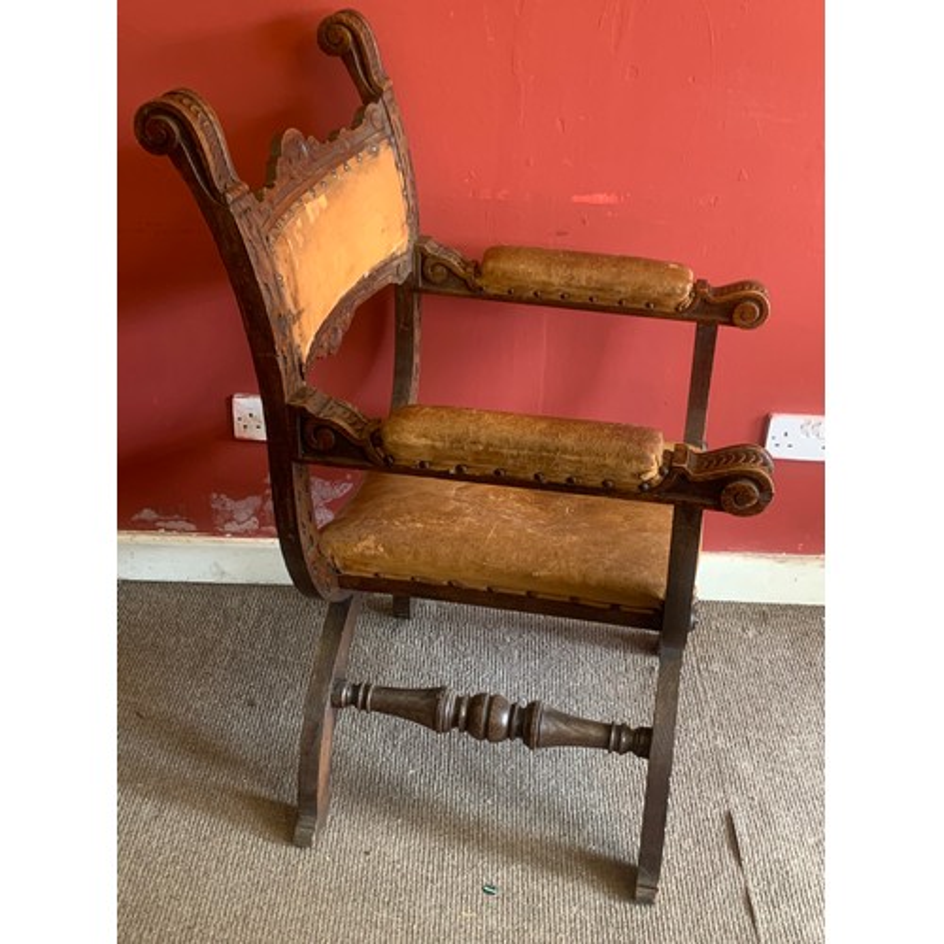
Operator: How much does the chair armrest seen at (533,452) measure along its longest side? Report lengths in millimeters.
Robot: 572 mm, roughly.
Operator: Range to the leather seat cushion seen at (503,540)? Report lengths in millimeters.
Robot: The camera is 2289 mm from the leather seat cushion seen at (503,540).
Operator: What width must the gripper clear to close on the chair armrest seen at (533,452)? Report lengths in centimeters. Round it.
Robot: Best guess: 8 cm.
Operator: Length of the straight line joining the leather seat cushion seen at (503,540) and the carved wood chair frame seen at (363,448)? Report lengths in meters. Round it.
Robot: They're about 0.29 m apart.
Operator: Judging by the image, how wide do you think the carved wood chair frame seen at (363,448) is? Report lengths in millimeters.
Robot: I'd estimate 660 mm.
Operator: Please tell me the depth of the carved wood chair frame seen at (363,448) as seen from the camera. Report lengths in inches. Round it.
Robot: About 82 in.
